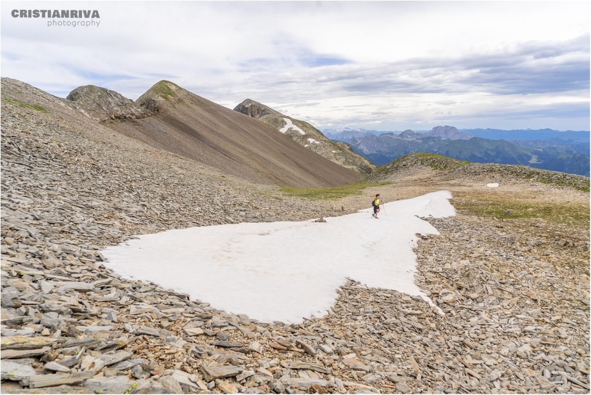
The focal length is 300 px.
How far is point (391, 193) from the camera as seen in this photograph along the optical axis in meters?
56.8

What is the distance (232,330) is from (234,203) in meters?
26.1

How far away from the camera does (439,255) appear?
23.2 metres

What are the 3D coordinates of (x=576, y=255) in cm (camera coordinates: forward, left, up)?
(2286, -2136, -441)

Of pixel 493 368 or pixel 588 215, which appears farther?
pixel 588 215

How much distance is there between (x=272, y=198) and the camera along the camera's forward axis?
4519cm

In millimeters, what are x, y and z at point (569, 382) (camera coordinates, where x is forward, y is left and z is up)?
(12375, -11304, -7595)

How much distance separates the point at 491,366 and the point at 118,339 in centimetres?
1403

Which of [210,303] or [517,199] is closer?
[210,303]

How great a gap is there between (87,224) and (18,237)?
443 centimetres

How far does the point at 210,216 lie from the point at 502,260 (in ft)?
79.2

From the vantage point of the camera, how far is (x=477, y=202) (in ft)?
139

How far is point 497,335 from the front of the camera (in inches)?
574

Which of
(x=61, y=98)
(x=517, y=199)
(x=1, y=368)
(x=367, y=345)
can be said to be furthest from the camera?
(x=61, y=98)

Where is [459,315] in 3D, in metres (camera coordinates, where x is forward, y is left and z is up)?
(15.89, -8.68, -6.24)

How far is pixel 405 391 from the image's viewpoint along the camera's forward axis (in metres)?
9.63

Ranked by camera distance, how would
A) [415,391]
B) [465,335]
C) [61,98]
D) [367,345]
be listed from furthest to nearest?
[61,98] → [465,335] → [367,345] → [415,391]

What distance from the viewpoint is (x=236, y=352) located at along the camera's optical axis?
370 inches

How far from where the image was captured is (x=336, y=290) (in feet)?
53.0

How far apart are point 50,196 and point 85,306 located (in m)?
13.9

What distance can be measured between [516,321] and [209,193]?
31572 millimetres

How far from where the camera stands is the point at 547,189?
170 feet

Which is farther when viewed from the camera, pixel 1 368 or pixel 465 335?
pixel 465 335
